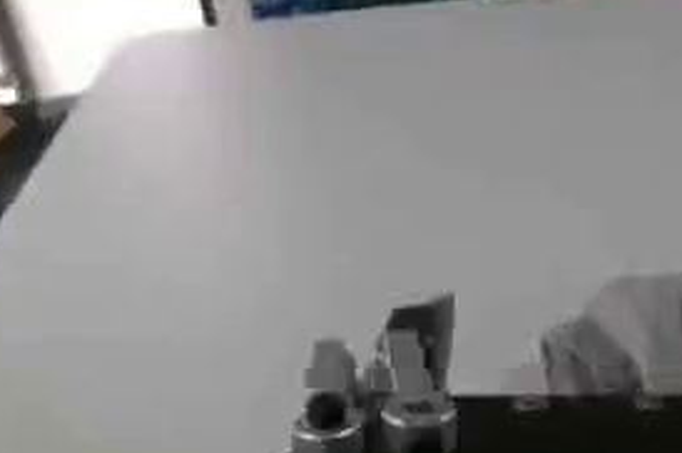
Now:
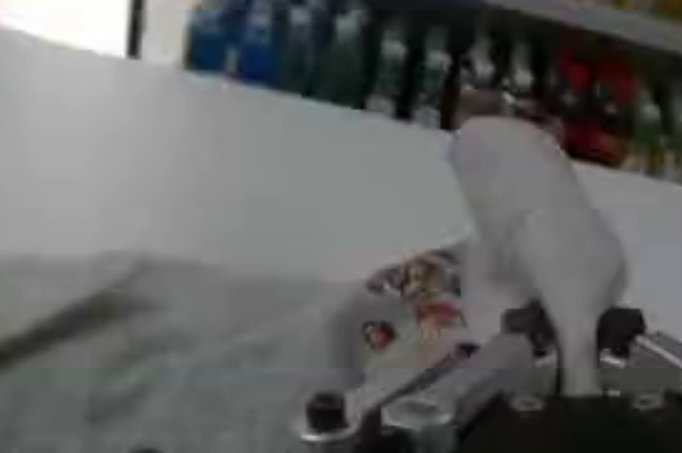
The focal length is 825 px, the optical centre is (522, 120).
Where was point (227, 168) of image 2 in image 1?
[441, 66]
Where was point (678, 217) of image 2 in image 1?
out of view
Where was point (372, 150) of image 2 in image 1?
[534, 19]
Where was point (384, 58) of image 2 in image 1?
out of view
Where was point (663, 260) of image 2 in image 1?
out of view
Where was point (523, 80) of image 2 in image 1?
out of view
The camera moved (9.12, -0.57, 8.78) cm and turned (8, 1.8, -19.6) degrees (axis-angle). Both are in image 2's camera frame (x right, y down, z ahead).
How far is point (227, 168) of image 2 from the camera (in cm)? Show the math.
Match in image 1: (441, 66)
Lens distortion: small
Corrected for the turn = (441, 66) rotated by (-8, -1.8, 19.6) degrees = (419, 151)
Parallax in x = 419 - 227 = 192 px
Pixels from centre = 419 - 522 = -103 px
Depth = (focal length * move right - pixels from centre * move ahead) / parallax = (825 * 9.12 - (-103) * 8.78) / 192 = (7524 - (-904.34)) / 192 = 8428.34 / 192 = 43.9 cm
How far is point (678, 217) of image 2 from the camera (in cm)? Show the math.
Match in image 1: out of view, so can't triangulate
Depth by eye ≈ 52.9 cm
